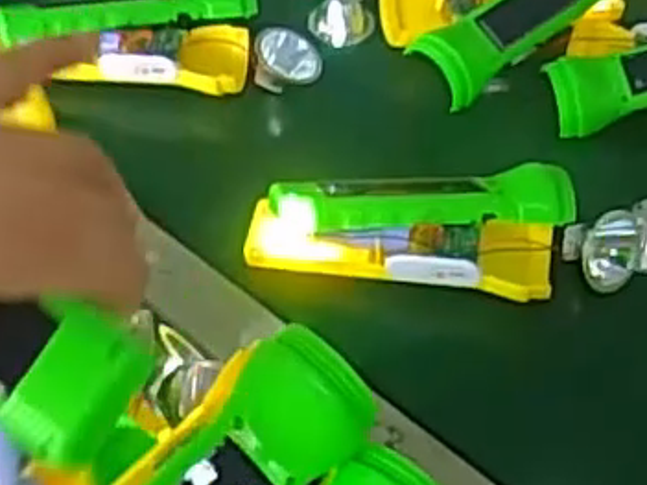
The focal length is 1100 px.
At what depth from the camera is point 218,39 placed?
69.8 cm

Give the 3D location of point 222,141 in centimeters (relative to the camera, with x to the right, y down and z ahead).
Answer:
(-6.5, -6.5, 69.9)

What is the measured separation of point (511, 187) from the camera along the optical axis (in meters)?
0.601

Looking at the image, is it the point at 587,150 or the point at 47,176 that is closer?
the point at 47,176

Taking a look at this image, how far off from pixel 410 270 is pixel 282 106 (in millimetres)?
186

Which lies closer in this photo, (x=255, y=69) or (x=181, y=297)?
(x=181, y=297)

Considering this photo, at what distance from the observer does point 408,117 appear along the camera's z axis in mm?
730

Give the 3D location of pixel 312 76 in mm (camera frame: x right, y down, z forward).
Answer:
(-7, -105, 691)

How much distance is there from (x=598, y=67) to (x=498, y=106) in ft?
0.249

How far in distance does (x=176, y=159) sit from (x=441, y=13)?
20.7 cm

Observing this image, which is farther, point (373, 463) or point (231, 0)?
point (231, 0)

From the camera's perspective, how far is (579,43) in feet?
2.359

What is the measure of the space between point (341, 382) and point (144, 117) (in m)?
0.339

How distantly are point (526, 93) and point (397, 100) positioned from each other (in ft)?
0.279

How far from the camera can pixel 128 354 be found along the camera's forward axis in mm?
309

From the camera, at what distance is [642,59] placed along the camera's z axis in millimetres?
689

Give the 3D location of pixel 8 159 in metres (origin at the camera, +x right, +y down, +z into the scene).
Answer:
(-0.085, -0.022, 0.297)

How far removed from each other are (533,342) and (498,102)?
169 mm

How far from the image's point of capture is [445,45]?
0.674 metres

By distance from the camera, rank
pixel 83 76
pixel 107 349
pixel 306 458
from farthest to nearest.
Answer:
pixel 83 76 → pixel 306 458 → pixel 107 349

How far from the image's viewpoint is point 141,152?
687mm

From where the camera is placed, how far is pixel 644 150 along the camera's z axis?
70.7 centimetres

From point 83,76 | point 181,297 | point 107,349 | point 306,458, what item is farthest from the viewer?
point 83,76
